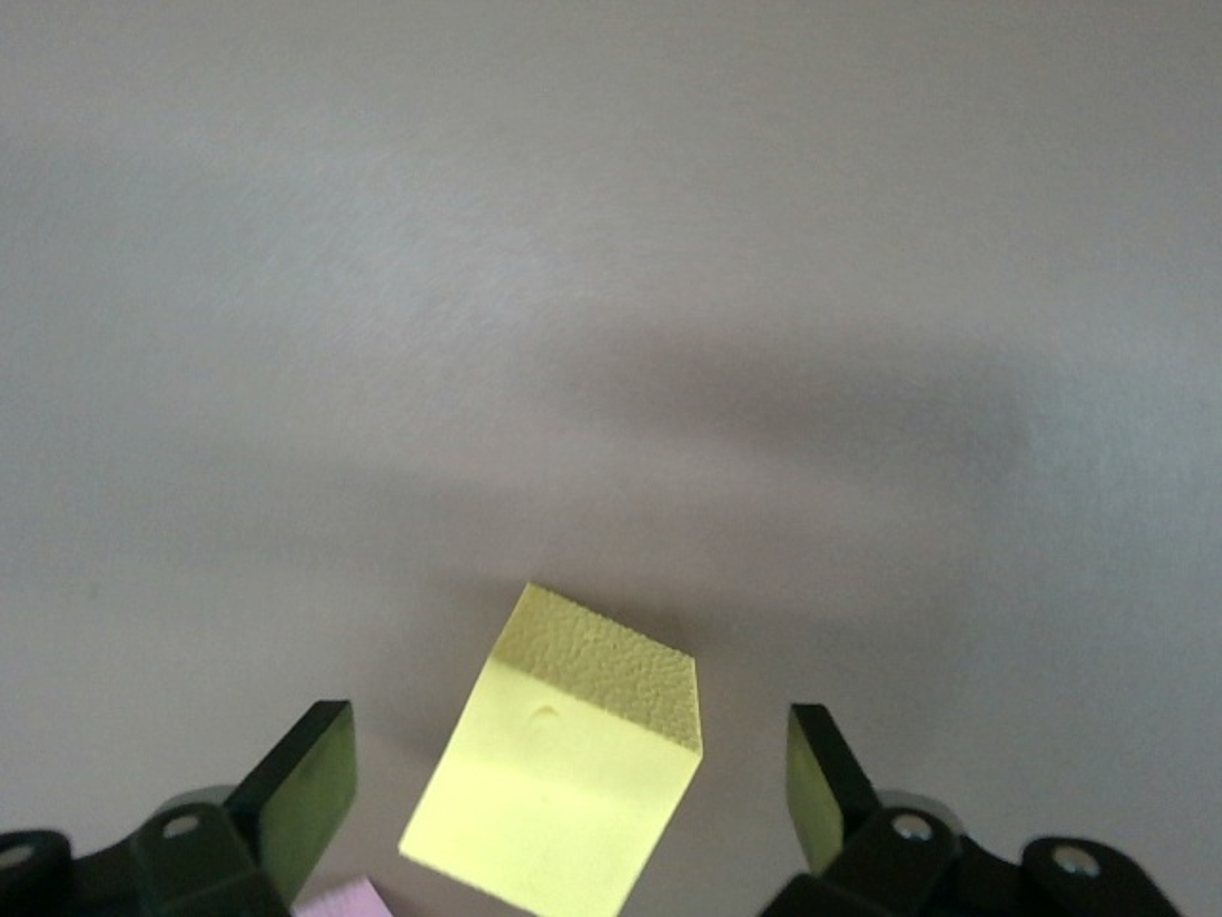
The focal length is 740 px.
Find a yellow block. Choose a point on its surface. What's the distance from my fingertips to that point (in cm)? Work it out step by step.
Where the fingertips would meet: at (570, 746), depth ≈ 16.4 cm
Yellow block: at (575, 749), depth ≈ 18.7 cm
Forward = object depth − fingertip depth = 18.7 − 16.4 = 2.3 cm
Right of the fingertips ≈ 0.0 cm
Down from the fingertips ≈ 1.0 cm
Total distance = √(forward² + right² + down²) = √(2.3² + 0.0² + 1.0²) = 2.5 cm
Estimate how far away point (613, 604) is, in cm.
24.4
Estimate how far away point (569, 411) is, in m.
0.235
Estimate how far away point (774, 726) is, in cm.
24.9
